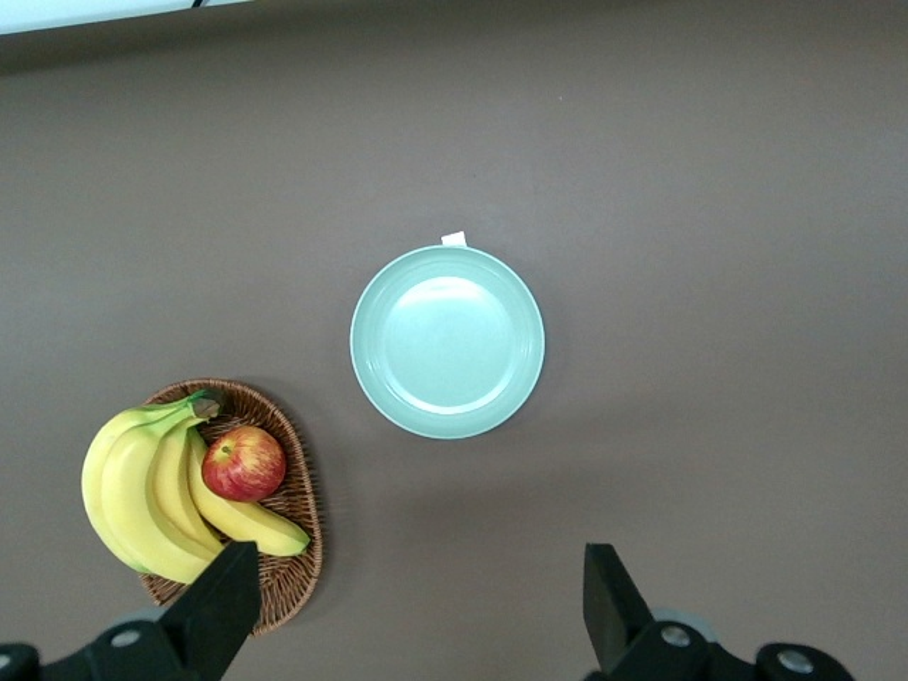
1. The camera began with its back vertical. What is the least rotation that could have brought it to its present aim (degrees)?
86°
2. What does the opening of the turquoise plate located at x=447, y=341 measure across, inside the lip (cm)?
18.5 cm
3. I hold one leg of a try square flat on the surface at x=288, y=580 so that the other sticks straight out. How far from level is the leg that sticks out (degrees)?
64°
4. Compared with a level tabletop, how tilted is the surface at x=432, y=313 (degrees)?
1°
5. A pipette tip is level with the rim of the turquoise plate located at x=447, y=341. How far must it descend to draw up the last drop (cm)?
1.8 cm
